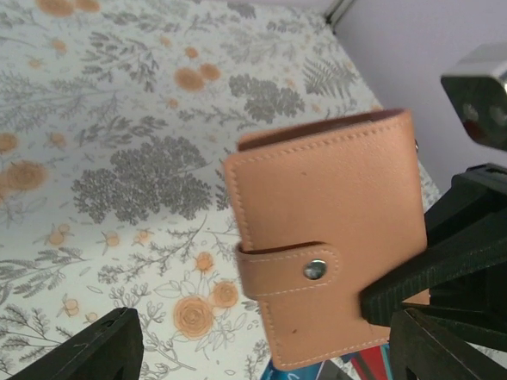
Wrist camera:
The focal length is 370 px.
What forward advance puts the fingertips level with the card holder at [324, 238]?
Approximately 0.060 metres
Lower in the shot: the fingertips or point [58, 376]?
Point [58, 376]
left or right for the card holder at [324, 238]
Right
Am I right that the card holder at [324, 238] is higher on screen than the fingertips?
Yes
